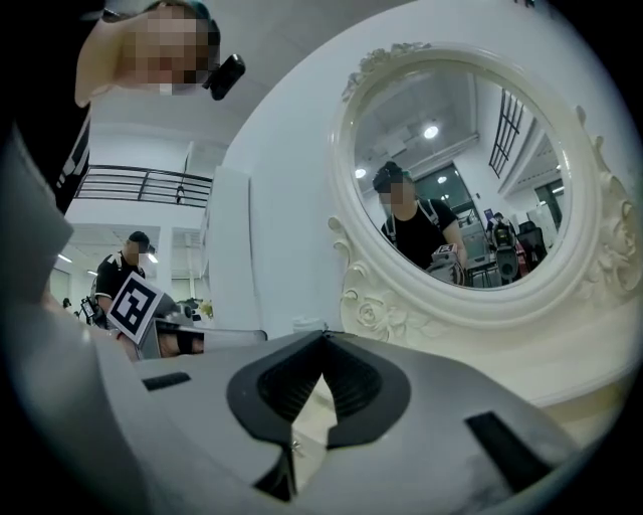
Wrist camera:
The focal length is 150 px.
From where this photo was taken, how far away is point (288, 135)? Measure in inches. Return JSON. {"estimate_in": 26.0}
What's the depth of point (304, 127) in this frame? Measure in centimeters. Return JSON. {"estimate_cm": 56.8}
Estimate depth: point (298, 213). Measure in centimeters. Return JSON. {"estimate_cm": 56.5}
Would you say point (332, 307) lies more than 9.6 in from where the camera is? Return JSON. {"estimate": true}
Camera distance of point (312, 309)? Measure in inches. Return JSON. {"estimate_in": 19.5}
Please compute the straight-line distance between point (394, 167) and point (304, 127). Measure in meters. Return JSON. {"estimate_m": 0.525}
